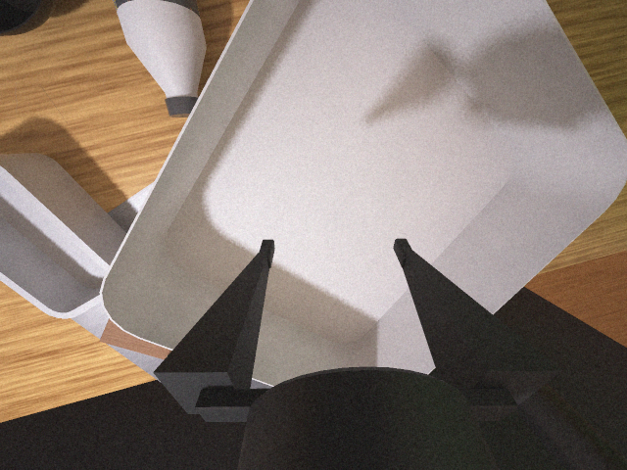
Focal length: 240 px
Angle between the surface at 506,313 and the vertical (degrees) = 0
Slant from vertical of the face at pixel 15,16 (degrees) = 44
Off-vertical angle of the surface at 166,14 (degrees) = 65
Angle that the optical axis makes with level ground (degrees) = 67
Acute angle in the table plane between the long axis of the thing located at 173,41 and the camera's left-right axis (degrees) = 85
